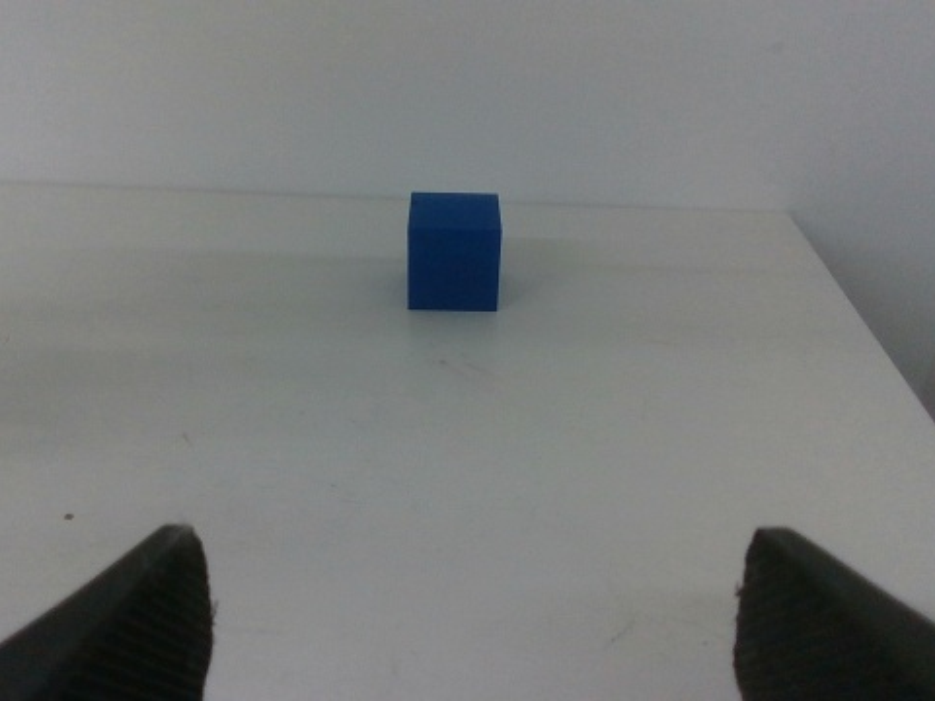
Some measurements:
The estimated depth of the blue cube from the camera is 47.3 cm.
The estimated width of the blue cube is 4.9 cm.
